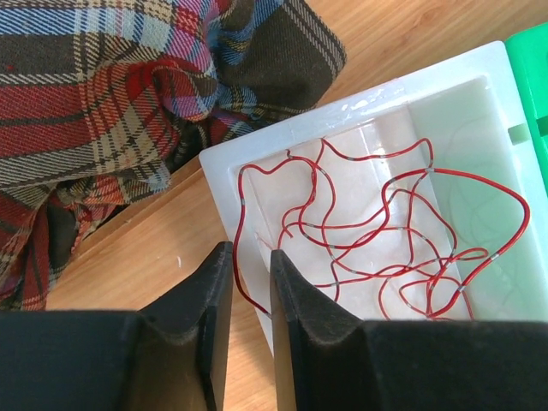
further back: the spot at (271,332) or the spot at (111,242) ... spot at (111,242)
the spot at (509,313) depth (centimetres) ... 17.8
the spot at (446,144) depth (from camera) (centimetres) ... 17.9
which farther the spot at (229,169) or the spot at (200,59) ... spot at (229,169)
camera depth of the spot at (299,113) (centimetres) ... 15.2
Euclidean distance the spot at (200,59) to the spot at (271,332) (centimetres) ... 11.3
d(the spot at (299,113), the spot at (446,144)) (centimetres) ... 7.7
